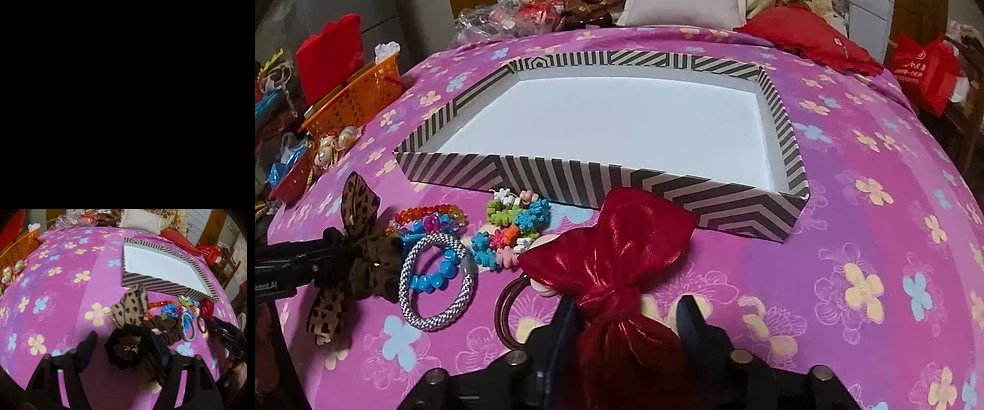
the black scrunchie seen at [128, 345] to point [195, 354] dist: 14.2cm
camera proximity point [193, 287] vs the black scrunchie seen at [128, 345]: the black scrunchie seen at [128, 345]
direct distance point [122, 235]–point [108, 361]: 48.3cm
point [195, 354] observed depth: 13.1cm
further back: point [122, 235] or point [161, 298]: point [122, 235]
